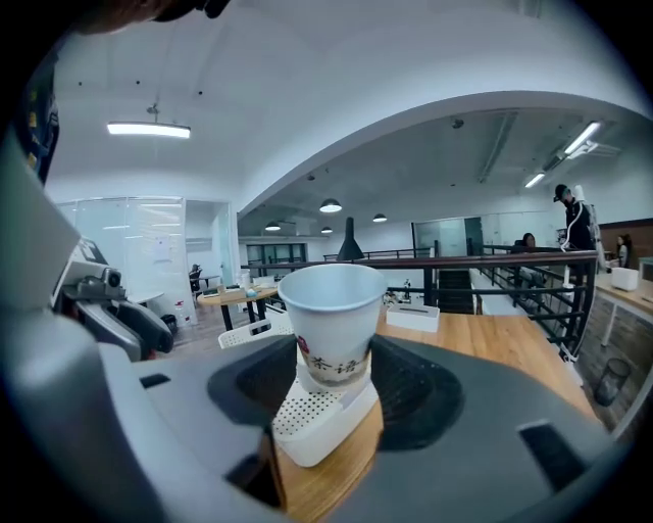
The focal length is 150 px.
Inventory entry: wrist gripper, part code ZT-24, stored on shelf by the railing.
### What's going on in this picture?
A gripper holds a white paper cup above a white basket on a wooden table, in a bright indoor space with dark railings and a few people in the background.

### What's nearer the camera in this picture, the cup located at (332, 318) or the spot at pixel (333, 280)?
the cup located at (332, 318)

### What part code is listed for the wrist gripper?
The listed part code is ZT-24.

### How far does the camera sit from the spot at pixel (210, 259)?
approximately 3.6 m

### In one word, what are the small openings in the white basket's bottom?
Holes

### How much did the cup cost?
The photo can't show that.

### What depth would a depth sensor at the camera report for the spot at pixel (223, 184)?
approximately 2.6 m

